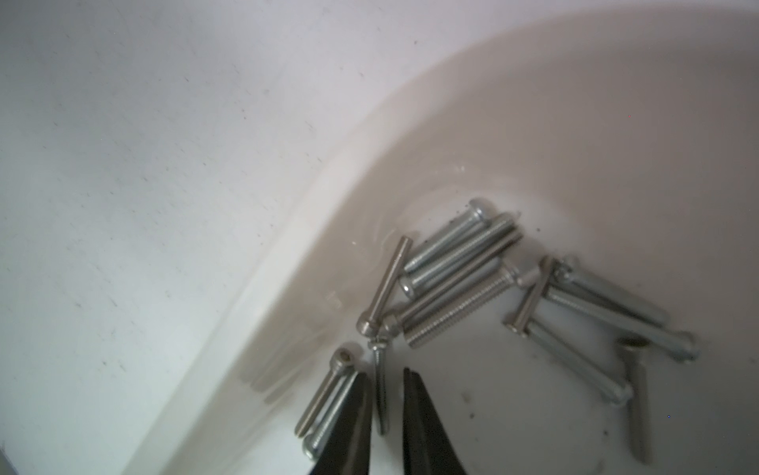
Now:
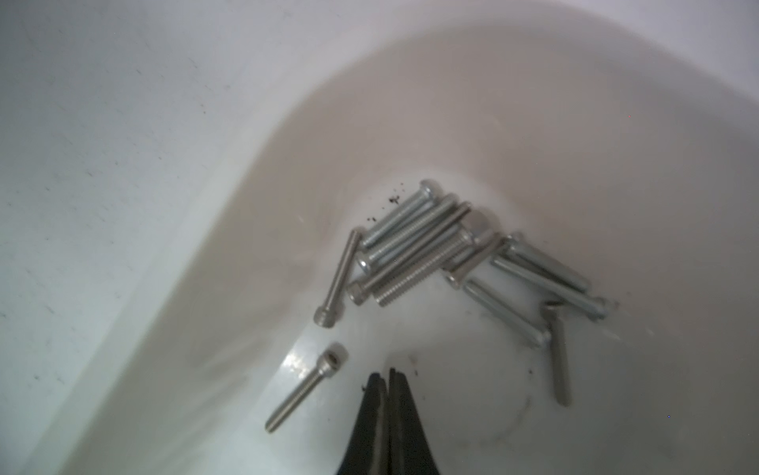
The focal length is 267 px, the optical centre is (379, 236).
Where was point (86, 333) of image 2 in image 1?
[143, 329]
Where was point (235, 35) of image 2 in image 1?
[277, 34]
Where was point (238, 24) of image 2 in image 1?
[281, 22]
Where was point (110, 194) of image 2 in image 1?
[162, 199]
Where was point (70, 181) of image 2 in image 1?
[129, 186]
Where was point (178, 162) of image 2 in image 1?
[222, 169]
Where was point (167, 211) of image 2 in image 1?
[211, 218]
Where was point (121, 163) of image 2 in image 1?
[171, 169]
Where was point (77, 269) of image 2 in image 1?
[135, 269]
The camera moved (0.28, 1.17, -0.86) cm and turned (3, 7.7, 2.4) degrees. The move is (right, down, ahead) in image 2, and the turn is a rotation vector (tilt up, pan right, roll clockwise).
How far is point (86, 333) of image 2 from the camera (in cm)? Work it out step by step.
Match in image 1: (143, 329)
Lens distortion: small
Without the rotation = (143, 329) rotated by (-3, -7.7, -2.4) degrees = (68, 373)
Shift in y = 373 - 333 = 40 px
Pixels from centre = 373 - 236 = 137 px
Depth = (focal length * move down - pixels from centre * move ahead) / shift = (267 * 1.17 - 137 * (-0.86)) / 40 = (312.39 - (-117.82)) / 40 = 430.21 / 40 = 10.8 cm
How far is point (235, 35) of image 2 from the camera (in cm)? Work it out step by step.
Match in image 1: (277, 34)
Lens distortion: small, but non-square pixels can throw off triangulation
Depth by eye: about 11.7 cm
